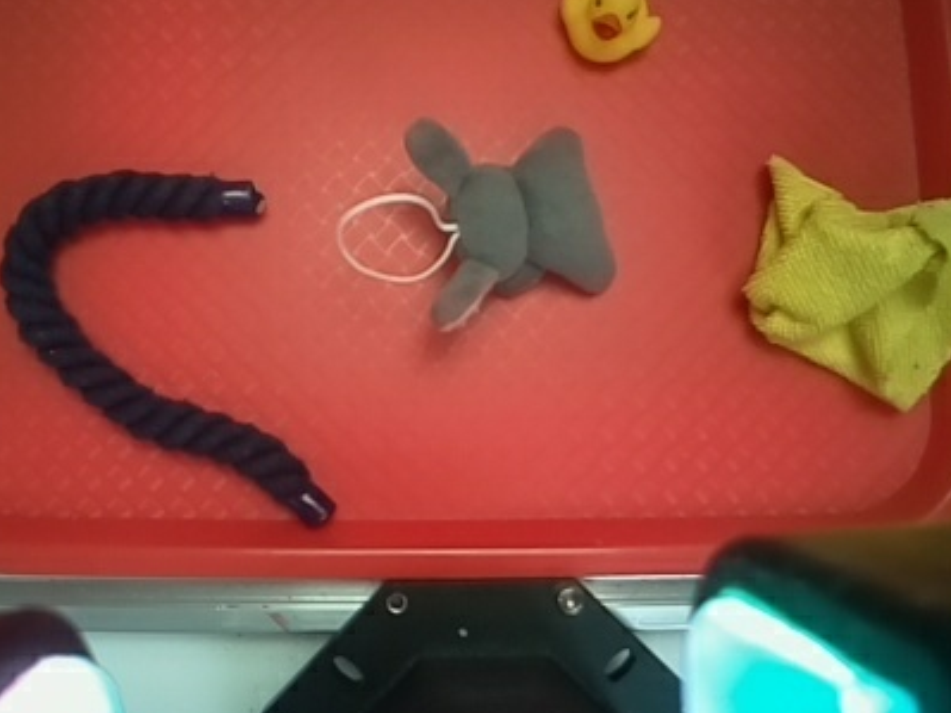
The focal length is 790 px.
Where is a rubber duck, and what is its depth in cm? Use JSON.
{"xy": [611, 22], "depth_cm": 28.6}
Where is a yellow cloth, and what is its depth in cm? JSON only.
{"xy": [875, 292], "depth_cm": 27.5}
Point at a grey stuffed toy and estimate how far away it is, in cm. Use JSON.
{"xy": [523, 222], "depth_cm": 27.1}
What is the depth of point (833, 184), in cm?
29.1
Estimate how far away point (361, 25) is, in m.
0.29
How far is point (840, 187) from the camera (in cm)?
29.1
